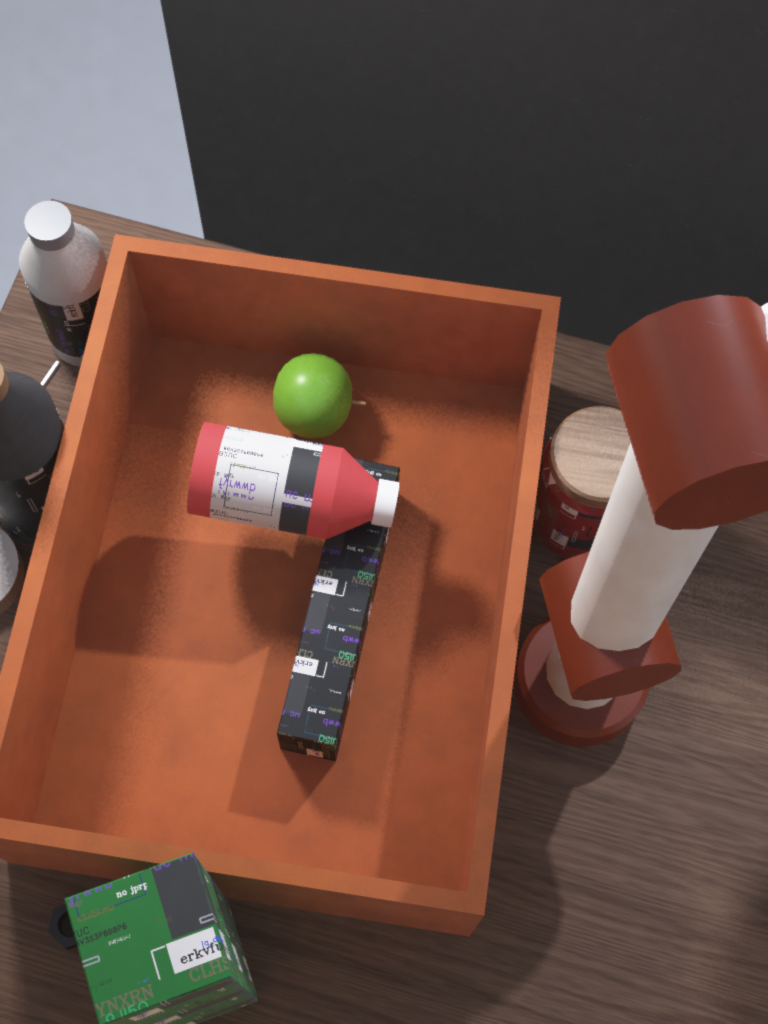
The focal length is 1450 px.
<question>How far does the box @ (160, 947) lie from the point of view of this shot?
[A] 41.9 cm
[B] 122.9 cm
[C] 71.8 cm</question>
<answer>[C] 71.8 cm</answer>
<question>Taking depth into account, what's the distance between the jar @ (578, 479) and the box @ (160, 947)?
[A] 38.8 cm
[B] 18.2 cm</question>
<answer>[A] 38.8 cm</answer>
<question>Can you measure point (223, 658) to the bottle @ (284, 484)?
[A] 122.7 cm
[B] 29.1 cm
[C] 14.2 cm
[D] 59.8 cm</question>
<answer>[C] 14.2 cm</answer>
<question>What distance is the jar @ (578, 479) from the camera at?
[A] 142.5 cm
[B] 58.9 cm
[C] 91.6 cm
[D] 37.9 cm</question>
<answer>[C] 91.6 cm</answer>
<question>Between point (87, 828) and point (175, 302), what's the distance?
[A] 36.5 cm
[B] 19.6 cm</question>
<answer>[A] 36.5 cm</answer>
<question>Depth reading at the bottle @ (284, 484)?
[A] 91.4 cm
[B] 56.0 cm</question>
<answer>[A] 91.4 cm</answer>
<question>If I'm looking through this camera, how far away is point (336, 345)?
[A] 104.1 cm
[B] 61.5 cm
[C] 176.1 cm
[D] 36.3 cm</question>
<answer>[A] 104.1 cm</answer>
